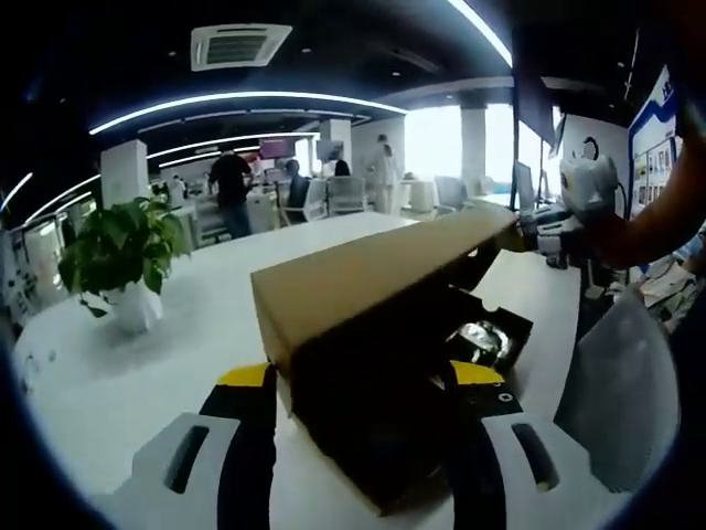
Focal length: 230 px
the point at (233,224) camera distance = 2.54 m
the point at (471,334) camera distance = 0.28 m
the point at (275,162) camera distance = 3.15 m
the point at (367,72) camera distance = 3.29 m
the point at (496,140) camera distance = 3.75 m
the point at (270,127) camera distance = 5.37 m
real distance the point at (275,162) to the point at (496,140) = 4.28 m
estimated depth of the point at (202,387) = 0.26 m
